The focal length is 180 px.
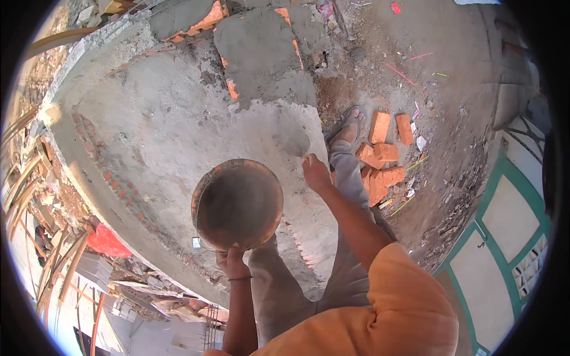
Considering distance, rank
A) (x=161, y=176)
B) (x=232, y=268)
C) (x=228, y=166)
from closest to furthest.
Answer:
(x=232, y=268), (x=228, y=166), (x=161, y=176)

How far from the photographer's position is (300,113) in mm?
581

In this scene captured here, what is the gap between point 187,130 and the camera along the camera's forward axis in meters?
0.819

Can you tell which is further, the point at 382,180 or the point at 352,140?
the point at 382,180

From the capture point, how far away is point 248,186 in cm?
57.3

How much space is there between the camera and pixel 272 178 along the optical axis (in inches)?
20.15

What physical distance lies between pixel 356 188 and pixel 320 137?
0.734ft

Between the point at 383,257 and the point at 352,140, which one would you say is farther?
the point at 352,140

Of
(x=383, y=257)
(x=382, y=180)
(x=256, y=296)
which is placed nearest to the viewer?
(x=383, y=257)

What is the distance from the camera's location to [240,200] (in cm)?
56.4

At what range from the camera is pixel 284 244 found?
53.37 inches

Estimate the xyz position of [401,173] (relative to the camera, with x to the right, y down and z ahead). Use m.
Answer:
(0.678, -0.004, 0.838)

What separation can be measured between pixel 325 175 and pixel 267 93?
31.4 cm

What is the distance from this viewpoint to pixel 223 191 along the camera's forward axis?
0.556 m

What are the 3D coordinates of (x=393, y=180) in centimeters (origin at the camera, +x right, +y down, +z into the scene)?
(62.2, 3.1, 84.9)

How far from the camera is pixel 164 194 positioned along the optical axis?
40.05 inches

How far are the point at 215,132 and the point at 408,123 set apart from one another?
0.984 meters

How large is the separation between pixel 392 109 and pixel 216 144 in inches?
35.38

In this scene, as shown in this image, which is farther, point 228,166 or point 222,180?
point 222,180

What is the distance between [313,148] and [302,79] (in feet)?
0.825

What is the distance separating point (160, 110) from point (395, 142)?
123.7cm

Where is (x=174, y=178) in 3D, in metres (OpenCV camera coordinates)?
(-0.617, 0.023, 0.962)

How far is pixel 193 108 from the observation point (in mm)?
762
